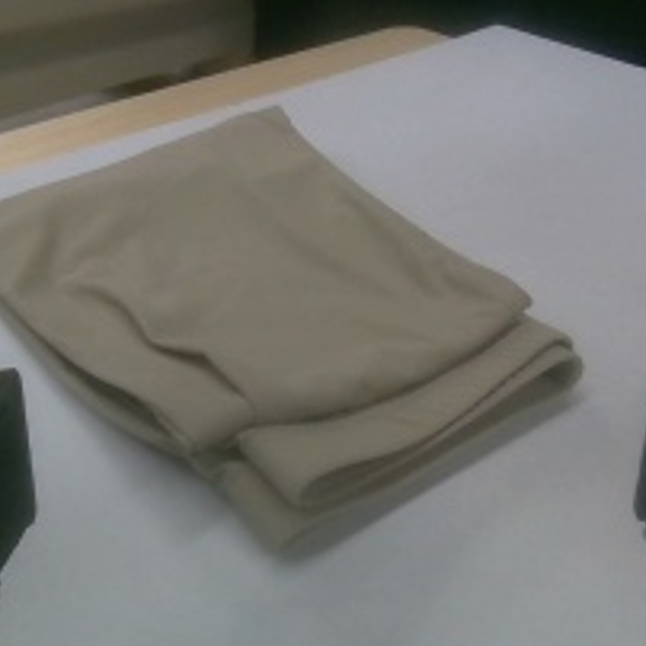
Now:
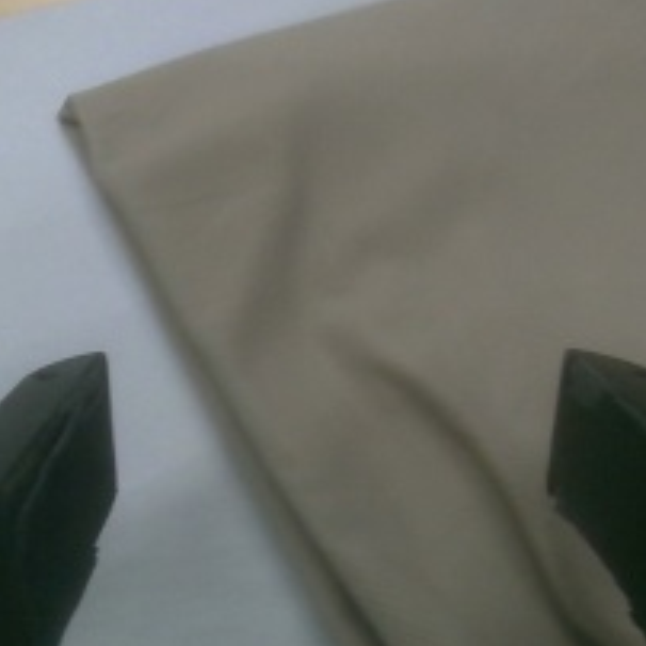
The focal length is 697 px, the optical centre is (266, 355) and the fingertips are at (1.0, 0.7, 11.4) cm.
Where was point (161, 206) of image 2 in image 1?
out of view
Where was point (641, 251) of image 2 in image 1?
[213, 237]
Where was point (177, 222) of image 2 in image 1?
out of view
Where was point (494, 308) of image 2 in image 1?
[143, 266]
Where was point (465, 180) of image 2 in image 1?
[132, 223]
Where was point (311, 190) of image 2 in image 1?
[58, 236]
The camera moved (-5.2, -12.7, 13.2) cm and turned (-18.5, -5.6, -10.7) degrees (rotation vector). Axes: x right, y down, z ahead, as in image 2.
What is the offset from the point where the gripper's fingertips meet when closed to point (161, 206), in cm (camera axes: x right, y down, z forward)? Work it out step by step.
Match in image 1: out of view, so can't triangulate
Depth ≈ 14.6 cm
Right of the camera = (x − centre x) × depth ÷ focal length = (161 − 266) × 14.6 ÷ 697 = -2.2 cm
Down from the camera = (y − centre y) × depth ÷ focal length = (206 − 355) × 14.6 ÷ 697 = -3.1 cm
From the fingertips = (right, down, depth) − fingertips = (-2.2, -3.1, 14.6) − (1.0, 0.7, 11.4) = (-3.2, -3.8, 3.2) cm
Between the fingers? no
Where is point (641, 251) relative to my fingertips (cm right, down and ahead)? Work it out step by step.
Match in image 1: (213, 237)
Lens distortion: small
With the camera's turn undone = (213, 237) rotated by (18.5, 5.6, 10.7) degrees = (328, -18)
Parallax in x = 328 − 641 = -313 px
Pixels from centre = 328 − 266 = 62 px
Depth = (focal length × move right − pixels from centre × move ahead) ÷ parallax = (697 × (-5.2) − 62 × 13.2) ÷ (-313) = (-3624.4 − 818.4) ÷ (-313) = -4442.8 ÷ (-313) = 14.2 cm
Right of the camera = (x − centre x) × depth ÷ focal length = (641 − 266) × 14.2 ÷ 697 = 7.6 cm
Down from the camera = (y − centre y) × depth ÷ focal length = (251 − 355) × 14.2 ÷ 697 = -2.1 cm
From the fingertips = (right, down, depth) − fingertips = (7.6, -2.1, 14.2) − (1.0, 0.7, 11.4) = (6.6, -2.8, 2.8) cm
Between the fingers? no
